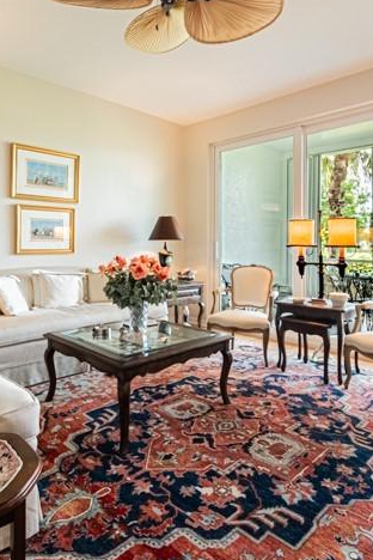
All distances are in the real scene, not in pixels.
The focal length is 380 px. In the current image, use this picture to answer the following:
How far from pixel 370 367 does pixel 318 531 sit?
8.22 feet

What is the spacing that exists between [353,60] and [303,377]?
3.04 m

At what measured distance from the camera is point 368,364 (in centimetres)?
404

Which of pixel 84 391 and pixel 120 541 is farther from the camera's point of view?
pixel 84 391

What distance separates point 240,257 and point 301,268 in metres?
1.61

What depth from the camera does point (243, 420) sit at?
106 inches

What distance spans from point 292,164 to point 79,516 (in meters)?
4.11

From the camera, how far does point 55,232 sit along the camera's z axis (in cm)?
436

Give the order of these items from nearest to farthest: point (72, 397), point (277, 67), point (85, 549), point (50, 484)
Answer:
1. point (85, 549)
2. point (50, 484)
3. point (72, 397)
4. point (277, 67)

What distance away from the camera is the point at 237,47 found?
3238mm

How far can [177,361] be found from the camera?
8.46 feet

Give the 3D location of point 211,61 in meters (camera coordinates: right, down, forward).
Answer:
(0.24, -2.14, 3.50)

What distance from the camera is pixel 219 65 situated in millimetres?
3588

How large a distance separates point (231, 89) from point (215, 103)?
493mm

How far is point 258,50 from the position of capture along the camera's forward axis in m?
3.30

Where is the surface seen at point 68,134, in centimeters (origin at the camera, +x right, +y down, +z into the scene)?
(-140, -173, 434)

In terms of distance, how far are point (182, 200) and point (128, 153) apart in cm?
115

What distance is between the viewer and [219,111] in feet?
16.4

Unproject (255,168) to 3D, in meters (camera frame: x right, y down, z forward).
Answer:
(0.94, -1.54, 5.09)

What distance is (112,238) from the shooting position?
4.92 m

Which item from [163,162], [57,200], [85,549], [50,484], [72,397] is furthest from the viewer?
[163,162]

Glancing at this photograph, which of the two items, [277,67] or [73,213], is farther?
[73,213]
